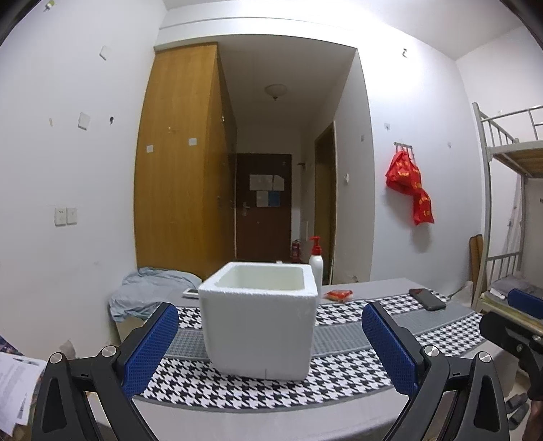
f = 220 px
Pixel (265,307) and pixel (305,232) differ in depth, and the closer of them is pixel (265,307).
The white foam box near (259,323) has a depth from the camera of 29 cm.
From the camera, pixel (312,99) is more distant than pixel (233,69) by 72 cm.
